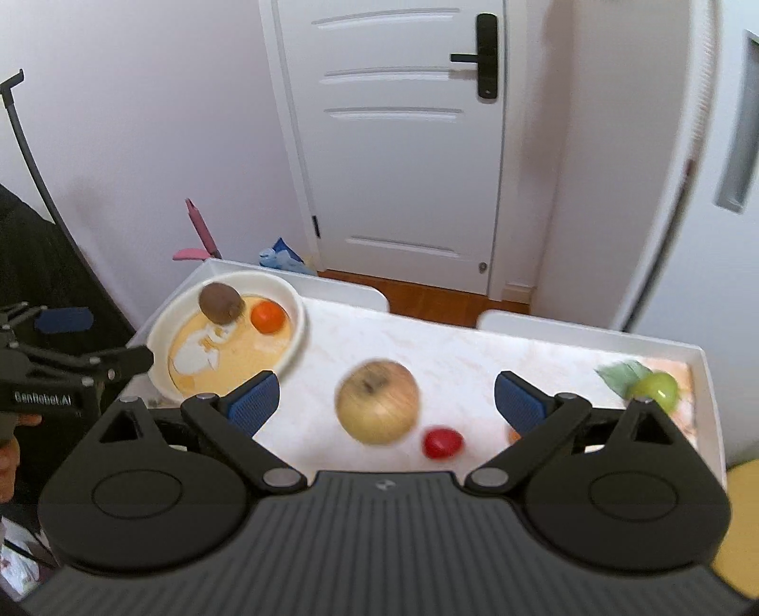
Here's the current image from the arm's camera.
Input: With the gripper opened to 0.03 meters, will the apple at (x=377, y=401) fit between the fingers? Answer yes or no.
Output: no
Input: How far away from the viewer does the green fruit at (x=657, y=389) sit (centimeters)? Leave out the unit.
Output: 24.7
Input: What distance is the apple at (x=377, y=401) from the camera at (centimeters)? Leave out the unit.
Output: 26.6
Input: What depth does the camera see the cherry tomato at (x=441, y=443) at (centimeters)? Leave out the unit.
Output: 26.9
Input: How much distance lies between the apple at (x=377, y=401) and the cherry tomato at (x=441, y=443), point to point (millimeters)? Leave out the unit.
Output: 66
